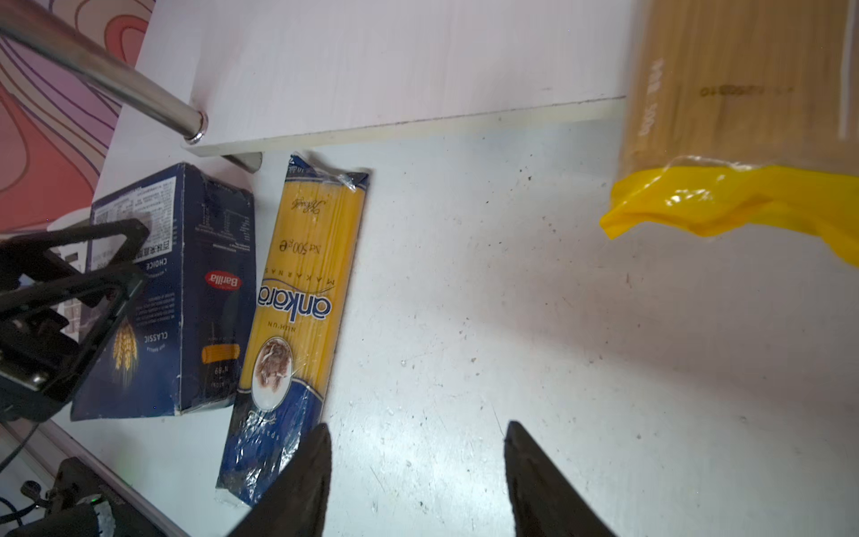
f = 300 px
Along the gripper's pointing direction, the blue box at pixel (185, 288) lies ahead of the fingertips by 15 cm.
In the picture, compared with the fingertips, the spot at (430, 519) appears lower.
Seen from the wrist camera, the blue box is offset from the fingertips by 19 cm to the left.
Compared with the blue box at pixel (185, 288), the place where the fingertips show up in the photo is lower.
